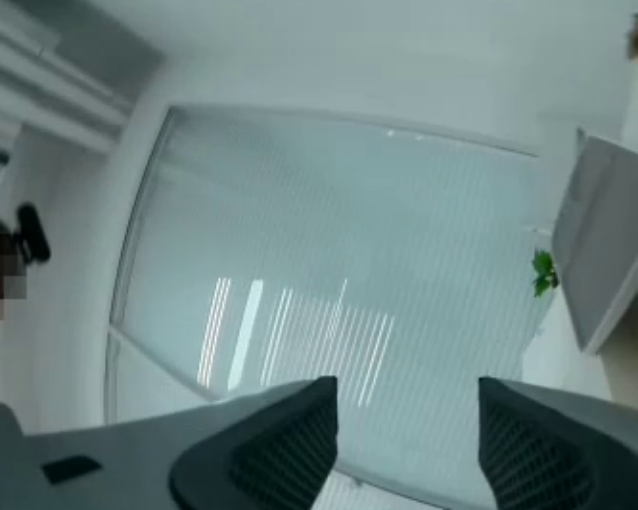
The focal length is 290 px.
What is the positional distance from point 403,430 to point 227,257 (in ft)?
2.74

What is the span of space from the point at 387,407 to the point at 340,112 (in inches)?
36.12

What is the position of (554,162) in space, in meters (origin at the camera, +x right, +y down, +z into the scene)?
(0.600, -0.249, 0.565)

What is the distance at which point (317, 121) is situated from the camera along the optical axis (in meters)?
0.93

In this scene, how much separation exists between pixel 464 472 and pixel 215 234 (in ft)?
3.86

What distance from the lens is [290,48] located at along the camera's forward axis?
0.95 metres

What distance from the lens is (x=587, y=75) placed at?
449 millimetres

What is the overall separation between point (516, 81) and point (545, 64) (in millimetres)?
104

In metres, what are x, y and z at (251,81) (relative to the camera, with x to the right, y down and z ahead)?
(-0.284, -0.654, 1.035)

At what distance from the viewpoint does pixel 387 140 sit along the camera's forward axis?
31.88 inches

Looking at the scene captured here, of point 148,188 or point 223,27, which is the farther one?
point 148,188

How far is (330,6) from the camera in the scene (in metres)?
0.67

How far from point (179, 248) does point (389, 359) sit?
0.96m

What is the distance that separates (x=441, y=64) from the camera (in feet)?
2.33

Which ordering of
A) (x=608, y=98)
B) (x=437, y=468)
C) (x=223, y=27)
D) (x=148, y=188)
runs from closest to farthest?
(x=608, y=98), (x=437, y=468), (x=223, y=27), (x=148, y=188)

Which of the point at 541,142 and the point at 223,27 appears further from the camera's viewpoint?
the point at 223,27

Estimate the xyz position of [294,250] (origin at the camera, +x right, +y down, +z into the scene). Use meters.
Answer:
(-0.081, -0.015, 0.951)

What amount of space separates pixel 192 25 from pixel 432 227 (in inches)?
46.41

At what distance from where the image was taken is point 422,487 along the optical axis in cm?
73.3

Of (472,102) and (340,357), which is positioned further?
(340,357)

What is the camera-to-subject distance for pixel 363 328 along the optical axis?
0.83m

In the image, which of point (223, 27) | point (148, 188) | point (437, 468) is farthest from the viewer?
point (148, 188)

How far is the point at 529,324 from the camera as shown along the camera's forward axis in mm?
615
